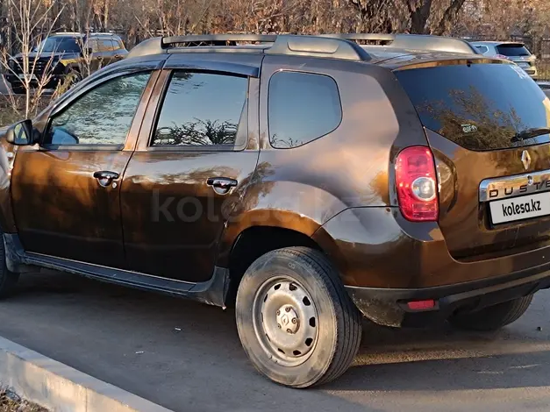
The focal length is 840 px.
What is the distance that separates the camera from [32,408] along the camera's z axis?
4310mm

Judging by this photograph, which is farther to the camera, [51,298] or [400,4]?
[400,4]

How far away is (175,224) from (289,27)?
1032 centimetres

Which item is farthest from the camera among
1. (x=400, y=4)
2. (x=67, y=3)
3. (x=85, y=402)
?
(x=67, y=3)

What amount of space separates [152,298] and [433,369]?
231 cm

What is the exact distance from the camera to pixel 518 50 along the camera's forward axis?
27884 millimetres

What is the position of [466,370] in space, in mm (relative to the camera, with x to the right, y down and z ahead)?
(1094, 942, 4806)

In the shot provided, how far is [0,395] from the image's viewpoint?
4.47m

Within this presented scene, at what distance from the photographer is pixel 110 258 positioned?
17.3 feet

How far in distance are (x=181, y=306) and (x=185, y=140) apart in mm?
1578

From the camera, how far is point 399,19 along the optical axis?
12.5 m

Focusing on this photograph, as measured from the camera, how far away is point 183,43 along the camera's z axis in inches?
222

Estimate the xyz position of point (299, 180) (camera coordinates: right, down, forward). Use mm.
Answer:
(127, -134, 4316)

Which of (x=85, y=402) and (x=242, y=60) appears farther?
(x=242, y=60)

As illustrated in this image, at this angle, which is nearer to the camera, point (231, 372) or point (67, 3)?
point (231, 372)

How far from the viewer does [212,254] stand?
477cm

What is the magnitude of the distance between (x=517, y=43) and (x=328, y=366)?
2559cm

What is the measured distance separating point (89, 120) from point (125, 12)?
23.3 meters

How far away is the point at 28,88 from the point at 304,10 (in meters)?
6.01

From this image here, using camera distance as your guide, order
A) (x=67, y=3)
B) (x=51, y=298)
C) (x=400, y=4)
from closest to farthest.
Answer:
(x=51, y=298) → (x=400, y=4) → (x=67, y=3)

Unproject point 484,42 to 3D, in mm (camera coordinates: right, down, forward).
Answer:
(6811, -5316, 27294)

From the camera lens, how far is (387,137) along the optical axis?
4.14 meters

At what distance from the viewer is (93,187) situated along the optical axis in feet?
17.1
